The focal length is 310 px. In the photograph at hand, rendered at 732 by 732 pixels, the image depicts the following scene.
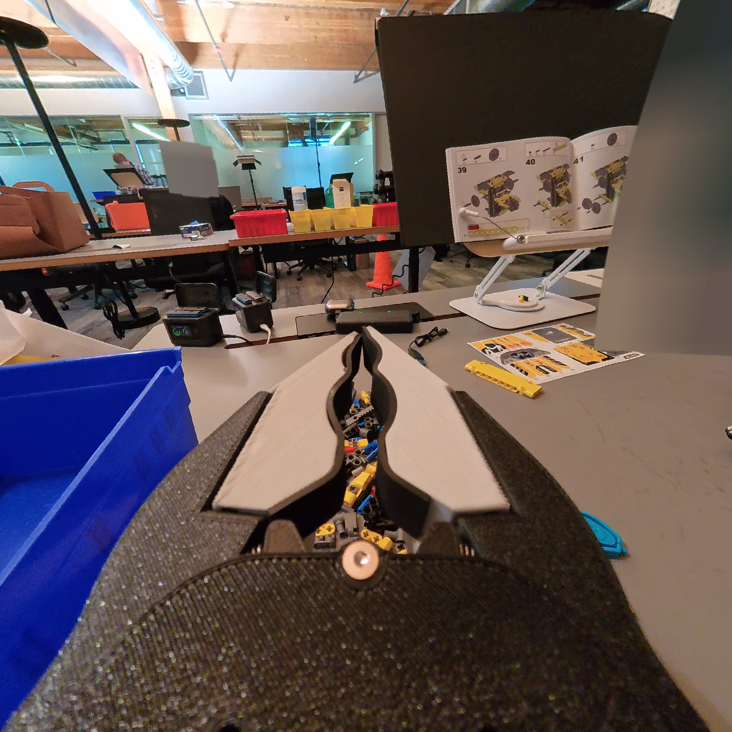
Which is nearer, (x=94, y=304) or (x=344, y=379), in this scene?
(x=344, y=379)

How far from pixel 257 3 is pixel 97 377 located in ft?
19.389

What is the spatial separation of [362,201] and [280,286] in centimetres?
229.0

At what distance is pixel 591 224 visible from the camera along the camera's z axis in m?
0.450

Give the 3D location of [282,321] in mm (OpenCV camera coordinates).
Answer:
(-160, -84, 589)

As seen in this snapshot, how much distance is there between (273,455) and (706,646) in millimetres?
243

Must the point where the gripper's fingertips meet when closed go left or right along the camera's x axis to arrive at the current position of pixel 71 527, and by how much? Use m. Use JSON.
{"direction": "left", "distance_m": 0.128}

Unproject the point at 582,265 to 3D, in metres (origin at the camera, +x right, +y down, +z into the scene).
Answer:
(1.516, -0.700, 2.148)

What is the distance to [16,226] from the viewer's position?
1.368 m

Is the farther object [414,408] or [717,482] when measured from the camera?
[717,482]

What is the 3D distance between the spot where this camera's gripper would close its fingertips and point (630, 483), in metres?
0.250

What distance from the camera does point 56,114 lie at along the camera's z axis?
4.402 m

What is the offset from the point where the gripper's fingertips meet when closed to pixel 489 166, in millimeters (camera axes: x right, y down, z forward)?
(171, -262, 273)

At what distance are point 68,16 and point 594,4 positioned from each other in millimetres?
6073

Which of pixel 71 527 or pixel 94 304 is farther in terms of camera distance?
pixel 94 304

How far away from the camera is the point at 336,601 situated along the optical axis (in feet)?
0.155

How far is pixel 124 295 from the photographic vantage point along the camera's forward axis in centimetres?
264.2

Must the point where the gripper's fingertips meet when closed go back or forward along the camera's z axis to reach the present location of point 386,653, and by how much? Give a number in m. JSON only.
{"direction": "back", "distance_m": 0.111}

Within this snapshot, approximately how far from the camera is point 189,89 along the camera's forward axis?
4.842m

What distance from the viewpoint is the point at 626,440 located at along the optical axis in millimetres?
280

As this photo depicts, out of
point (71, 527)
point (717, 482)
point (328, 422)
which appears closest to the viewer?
point (328, 422)

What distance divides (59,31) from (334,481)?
21.121 feet

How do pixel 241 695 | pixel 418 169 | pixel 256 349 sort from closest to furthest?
pixel 241 695
pixel 418 169
pixel 256 349

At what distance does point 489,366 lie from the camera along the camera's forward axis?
15.47 inches

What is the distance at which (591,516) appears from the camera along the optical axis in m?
0.210

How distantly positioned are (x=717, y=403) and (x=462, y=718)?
45.2 cm

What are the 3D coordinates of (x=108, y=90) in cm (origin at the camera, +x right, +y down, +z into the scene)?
(-370.1, -396.4, 441.4)
